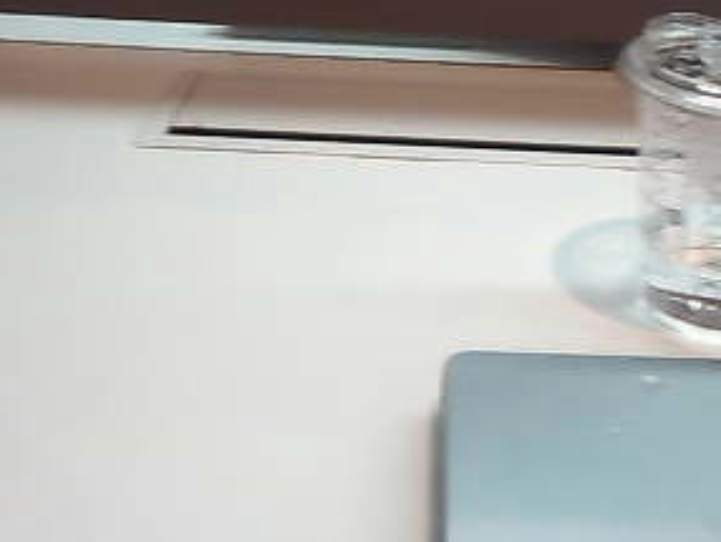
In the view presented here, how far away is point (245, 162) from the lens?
1.926ft

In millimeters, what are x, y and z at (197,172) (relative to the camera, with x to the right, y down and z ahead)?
(-81, -49, 577)

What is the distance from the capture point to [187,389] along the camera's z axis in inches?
16.40

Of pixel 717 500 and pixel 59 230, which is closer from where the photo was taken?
pixel 717 500

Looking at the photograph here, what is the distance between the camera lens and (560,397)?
0.378 meters

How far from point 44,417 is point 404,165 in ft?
0.808

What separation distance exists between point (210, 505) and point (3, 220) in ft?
0.733

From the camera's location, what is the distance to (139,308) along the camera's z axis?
18.32 inches

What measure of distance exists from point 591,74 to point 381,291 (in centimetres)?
30.2

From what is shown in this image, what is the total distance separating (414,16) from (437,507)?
42.1cm

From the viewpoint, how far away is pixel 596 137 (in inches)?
24.56

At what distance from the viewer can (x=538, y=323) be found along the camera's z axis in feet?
1.491

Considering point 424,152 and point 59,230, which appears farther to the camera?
point 424,152

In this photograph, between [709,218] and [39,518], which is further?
[709,218]

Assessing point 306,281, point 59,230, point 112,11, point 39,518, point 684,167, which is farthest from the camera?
point 112,11

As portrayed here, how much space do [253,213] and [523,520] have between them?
251 millimetres

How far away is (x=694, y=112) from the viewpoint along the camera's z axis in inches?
15.49

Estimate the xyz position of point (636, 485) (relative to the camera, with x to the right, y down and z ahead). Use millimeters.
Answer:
(82, 64, 340)

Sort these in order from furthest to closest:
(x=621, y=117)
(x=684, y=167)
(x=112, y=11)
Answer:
(x=112, y=11), (x=621, y=117), (x=684, y=167)

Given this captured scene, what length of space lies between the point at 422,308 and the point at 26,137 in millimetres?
263

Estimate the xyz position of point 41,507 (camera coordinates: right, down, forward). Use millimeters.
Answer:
(-96, 71, 364)

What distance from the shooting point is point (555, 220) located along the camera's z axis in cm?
53.6

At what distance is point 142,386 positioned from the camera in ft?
1.372
